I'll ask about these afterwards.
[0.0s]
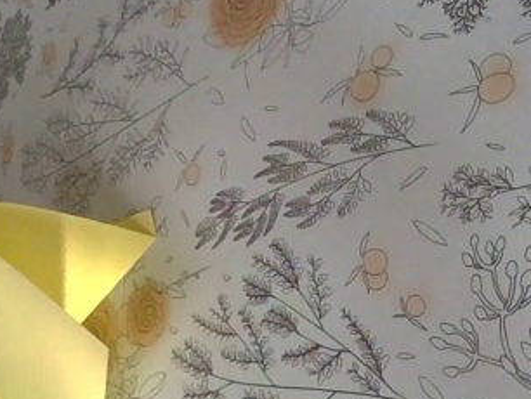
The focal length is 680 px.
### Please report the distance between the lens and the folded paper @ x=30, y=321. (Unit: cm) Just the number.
26.5

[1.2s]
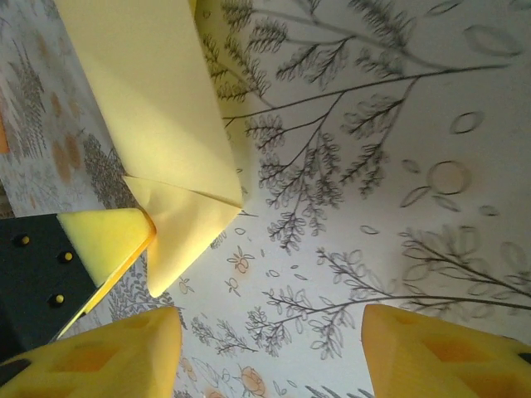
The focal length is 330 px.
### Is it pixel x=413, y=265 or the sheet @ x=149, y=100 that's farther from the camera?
sheet @ x=149, y=100

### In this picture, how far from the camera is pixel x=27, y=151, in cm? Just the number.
36.6

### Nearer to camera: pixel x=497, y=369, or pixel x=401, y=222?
pixel x=497, y=369

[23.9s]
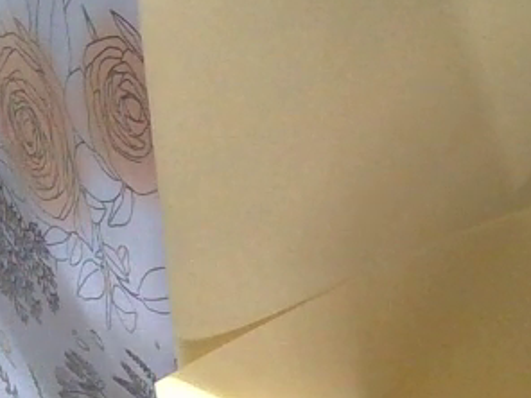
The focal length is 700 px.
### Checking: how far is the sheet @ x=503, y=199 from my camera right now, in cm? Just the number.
6.3

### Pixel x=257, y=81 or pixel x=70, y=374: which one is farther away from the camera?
pixel x=70, y=374

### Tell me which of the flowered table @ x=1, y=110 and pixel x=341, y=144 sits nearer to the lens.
pixel x=341, y=144

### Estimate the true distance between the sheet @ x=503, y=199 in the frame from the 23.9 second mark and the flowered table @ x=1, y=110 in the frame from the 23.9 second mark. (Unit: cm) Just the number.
12.6

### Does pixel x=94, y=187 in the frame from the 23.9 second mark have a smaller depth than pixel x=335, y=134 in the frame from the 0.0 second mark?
Yes

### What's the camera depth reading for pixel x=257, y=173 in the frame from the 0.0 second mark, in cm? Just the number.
26.2

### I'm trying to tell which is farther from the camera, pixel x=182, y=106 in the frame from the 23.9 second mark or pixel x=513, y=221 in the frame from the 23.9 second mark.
pixel x=182, y=106 in the frame from the 23.9 second mark

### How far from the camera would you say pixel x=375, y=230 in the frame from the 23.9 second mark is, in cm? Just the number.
7.6

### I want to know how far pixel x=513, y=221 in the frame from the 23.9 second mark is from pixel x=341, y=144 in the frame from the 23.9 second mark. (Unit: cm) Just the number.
2.1

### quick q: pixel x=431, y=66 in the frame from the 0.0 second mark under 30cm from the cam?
Yes

